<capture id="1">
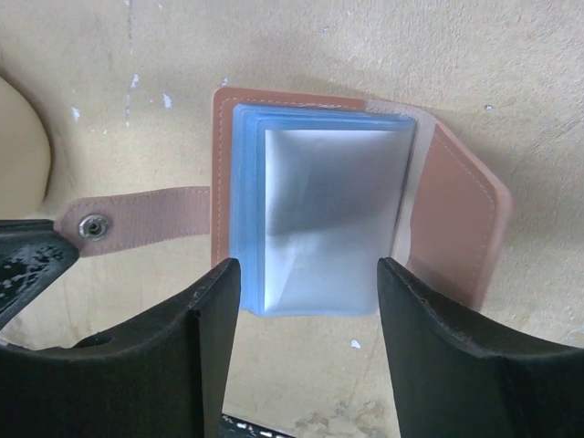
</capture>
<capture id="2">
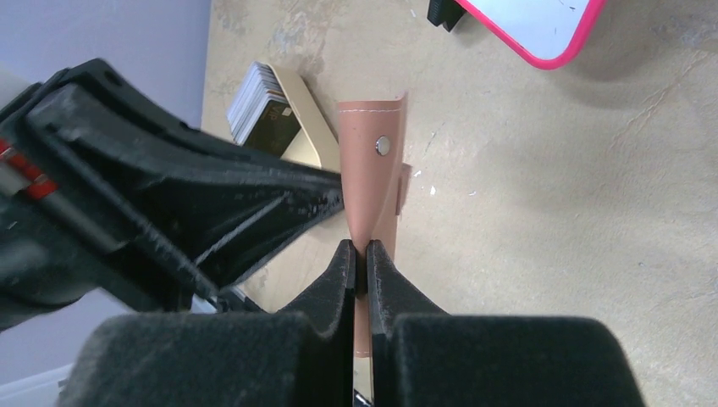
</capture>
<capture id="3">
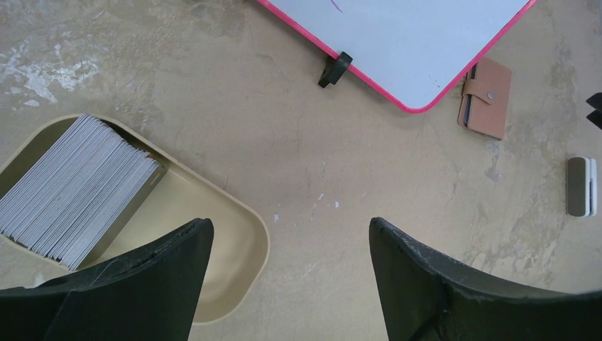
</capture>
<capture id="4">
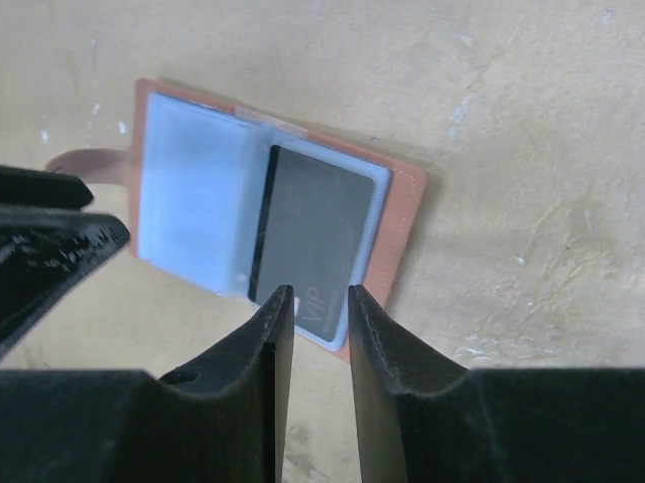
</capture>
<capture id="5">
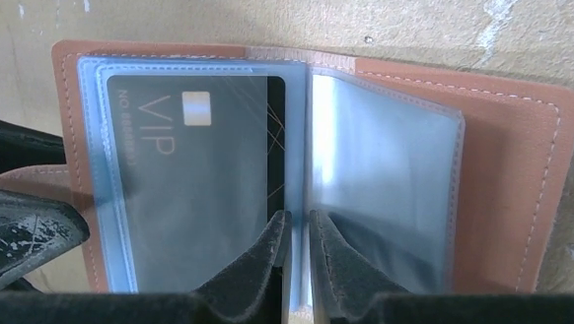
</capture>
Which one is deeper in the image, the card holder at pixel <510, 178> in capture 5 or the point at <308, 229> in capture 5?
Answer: the point at <308, 229> in capture 5
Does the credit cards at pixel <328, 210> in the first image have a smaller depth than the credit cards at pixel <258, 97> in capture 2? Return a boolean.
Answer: true
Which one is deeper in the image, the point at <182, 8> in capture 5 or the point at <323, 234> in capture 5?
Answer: the point at <182, 8> in capture 5
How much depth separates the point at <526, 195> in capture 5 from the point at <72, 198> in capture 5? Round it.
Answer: 4 centimeters
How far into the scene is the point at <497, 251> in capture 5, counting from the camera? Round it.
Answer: 11 centimeters
